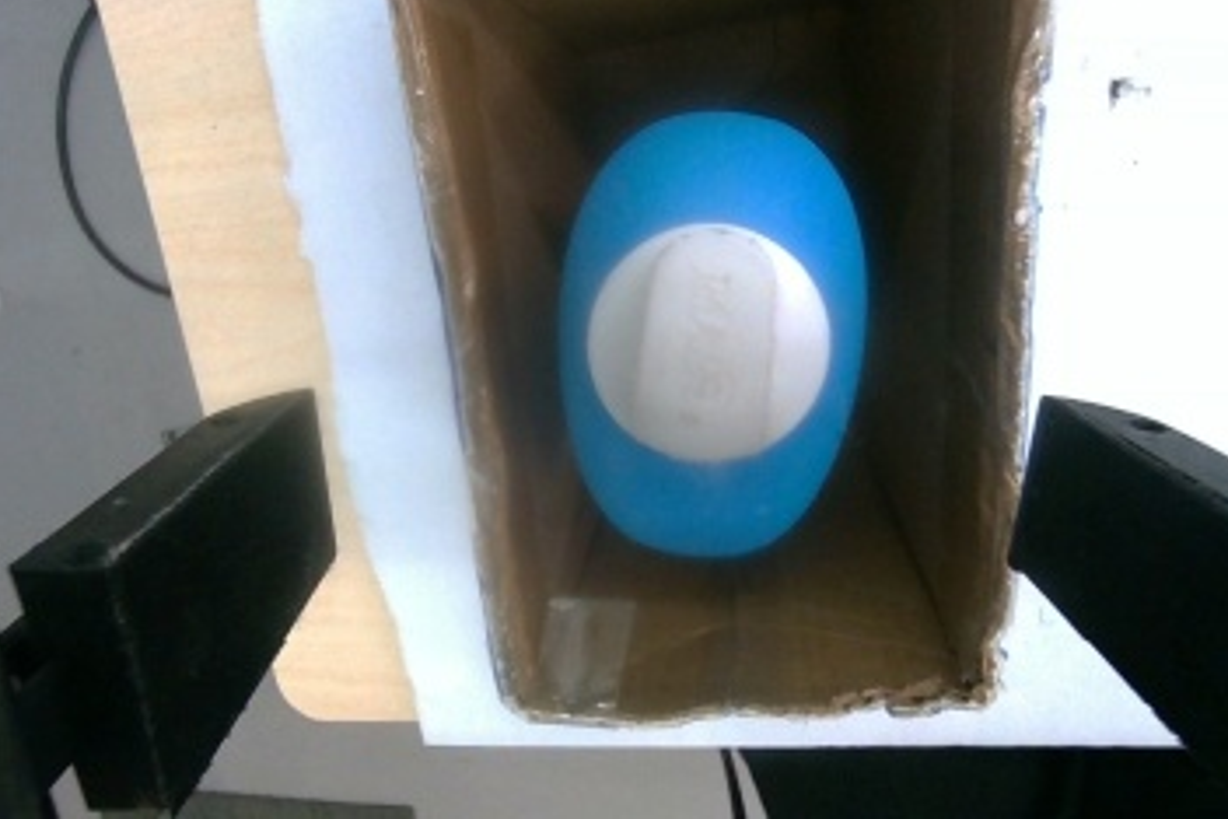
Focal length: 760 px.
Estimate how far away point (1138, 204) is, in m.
0.259
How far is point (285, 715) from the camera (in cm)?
116.3
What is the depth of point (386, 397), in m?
0.328
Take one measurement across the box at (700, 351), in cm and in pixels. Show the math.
Actual size ~ 9.9 cm
Edges: (453, 351), (1023, 351)
Apparent size = 1023 - 453 = 570 px
